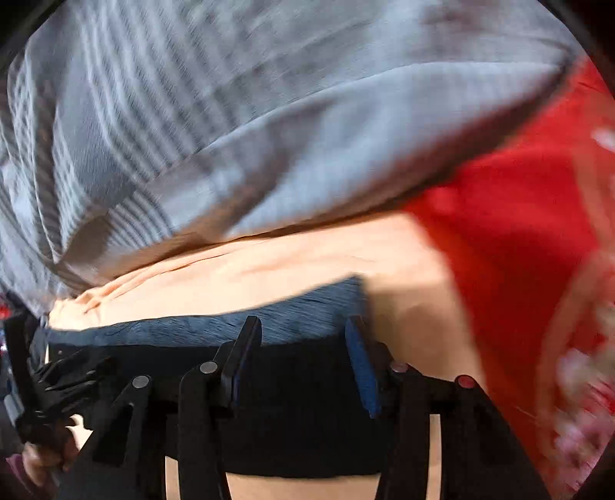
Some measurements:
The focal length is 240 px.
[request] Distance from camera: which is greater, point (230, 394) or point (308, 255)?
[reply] point (308, 255)
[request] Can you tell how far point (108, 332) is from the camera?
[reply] 19.6 cm
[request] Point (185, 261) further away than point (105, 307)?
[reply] no
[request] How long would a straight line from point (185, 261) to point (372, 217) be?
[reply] 20.1 cm
